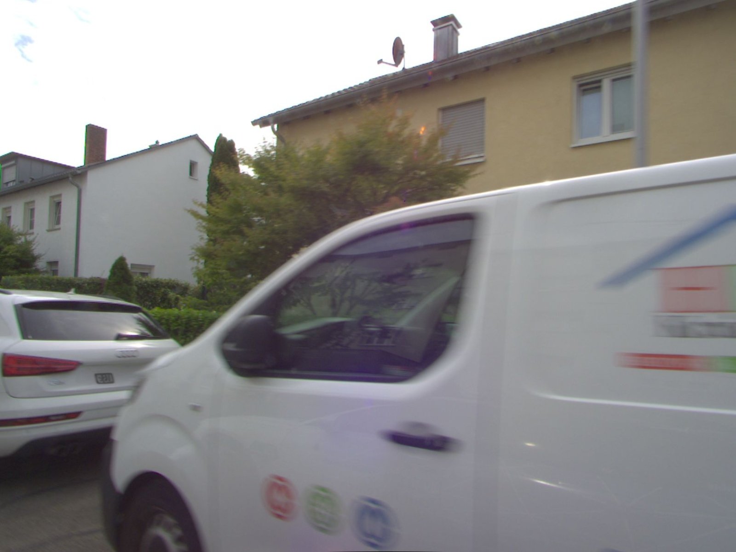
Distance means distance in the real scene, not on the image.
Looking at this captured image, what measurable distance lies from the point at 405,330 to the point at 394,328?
8 cm

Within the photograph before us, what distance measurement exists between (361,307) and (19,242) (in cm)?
2008

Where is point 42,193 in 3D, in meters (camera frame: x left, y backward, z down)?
(14.05, -20.13, -3.42)

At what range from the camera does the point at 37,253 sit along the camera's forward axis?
17.4 m

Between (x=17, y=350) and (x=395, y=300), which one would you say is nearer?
(x=395, y=300)

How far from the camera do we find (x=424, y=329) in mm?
3178

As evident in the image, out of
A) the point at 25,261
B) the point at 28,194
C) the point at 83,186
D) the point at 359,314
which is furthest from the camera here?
the point at 28,194

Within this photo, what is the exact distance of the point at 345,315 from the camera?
1766mm

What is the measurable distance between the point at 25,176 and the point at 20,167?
2.09 ft

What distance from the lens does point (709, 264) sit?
1.23 metres

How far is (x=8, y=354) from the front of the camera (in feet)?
12.0

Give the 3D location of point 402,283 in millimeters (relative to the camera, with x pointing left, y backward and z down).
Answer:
(-122, -1549, 24)

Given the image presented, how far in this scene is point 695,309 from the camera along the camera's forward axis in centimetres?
124

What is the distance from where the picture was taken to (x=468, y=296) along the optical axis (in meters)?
1.39

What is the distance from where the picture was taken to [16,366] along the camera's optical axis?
11.5ft

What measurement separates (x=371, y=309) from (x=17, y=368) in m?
3.31

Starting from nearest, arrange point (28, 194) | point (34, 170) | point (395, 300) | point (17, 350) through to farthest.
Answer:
point (395, 300)
point (17, 350)
point (28, 194)
point (34, 170)

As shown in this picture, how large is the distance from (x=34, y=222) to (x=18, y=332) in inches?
842

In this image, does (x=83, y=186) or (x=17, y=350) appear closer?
(x=17, y=350)

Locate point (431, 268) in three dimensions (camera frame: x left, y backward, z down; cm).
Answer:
(-22, -155, -2)

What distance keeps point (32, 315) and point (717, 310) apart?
4.64 m

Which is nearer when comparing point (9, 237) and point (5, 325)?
point (5, 325)

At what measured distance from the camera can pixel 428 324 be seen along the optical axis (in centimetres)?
323
